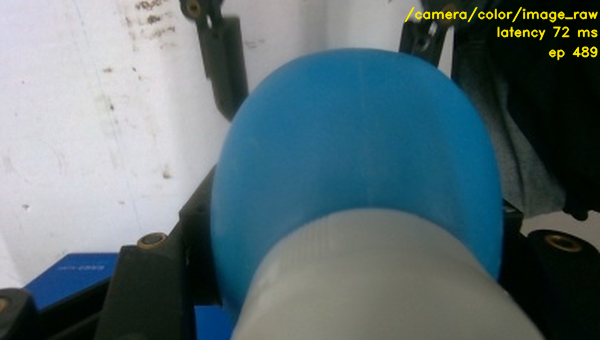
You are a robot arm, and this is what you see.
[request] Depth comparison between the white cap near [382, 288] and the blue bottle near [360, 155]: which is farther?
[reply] The blue bottle, it's more distant.
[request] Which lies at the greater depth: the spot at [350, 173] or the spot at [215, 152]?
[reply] Looks like the spot at [215, 152].
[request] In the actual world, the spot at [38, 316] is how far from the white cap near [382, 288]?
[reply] Straight line: 7 centimeters.
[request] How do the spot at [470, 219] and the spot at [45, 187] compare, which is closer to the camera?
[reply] Going with the spot at [470, 219].
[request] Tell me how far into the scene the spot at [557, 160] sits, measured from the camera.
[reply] It's about 34 centimeters away.
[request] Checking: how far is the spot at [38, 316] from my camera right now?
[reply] It's 7 centimeters away.
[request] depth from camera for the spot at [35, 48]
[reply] The depth is 27 centimeters.
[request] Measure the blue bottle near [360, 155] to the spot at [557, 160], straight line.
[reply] About 37 centimeters apart.
